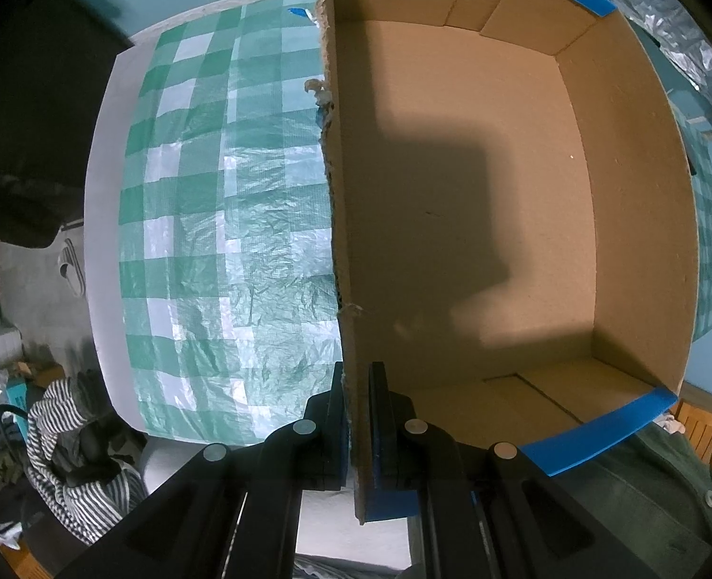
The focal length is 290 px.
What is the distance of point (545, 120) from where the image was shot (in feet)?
0.577

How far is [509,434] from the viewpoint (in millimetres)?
126

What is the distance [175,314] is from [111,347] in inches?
3.41

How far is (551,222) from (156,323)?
315mm

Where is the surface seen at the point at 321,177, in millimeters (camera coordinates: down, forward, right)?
(-73, 179, -22)

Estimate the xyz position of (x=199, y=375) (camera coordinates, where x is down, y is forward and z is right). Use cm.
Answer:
(6.4, 18.9, -11.8)

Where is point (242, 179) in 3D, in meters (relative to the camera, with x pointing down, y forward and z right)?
(-0.074, 0.176, -0.076)

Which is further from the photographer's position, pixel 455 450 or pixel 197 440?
pixel 197 440

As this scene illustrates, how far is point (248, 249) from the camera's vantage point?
0.182m

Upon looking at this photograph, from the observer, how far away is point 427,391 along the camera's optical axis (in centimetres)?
19.1

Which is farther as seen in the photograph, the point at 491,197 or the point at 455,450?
the point at 491,197

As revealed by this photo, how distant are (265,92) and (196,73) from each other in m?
0.074

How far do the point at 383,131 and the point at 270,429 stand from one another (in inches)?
9.00

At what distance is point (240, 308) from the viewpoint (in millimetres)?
186

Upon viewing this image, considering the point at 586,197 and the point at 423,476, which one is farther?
the point at 586,197

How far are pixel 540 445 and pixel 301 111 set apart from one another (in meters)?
0.241

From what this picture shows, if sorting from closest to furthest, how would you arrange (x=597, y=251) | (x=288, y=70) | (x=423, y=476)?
(x=423, y=476) → (x=288, y=70) → (x=597, y=251)

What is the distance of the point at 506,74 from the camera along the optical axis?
0.170 metres

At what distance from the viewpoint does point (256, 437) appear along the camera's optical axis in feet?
0.644

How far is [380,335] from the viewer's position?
189 mm

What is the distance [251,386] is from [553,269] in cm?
24.6

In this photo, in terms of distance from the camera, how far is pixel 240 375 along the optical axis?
0.626 ft

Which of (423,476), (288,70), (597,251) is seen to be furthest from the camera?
(597,251)
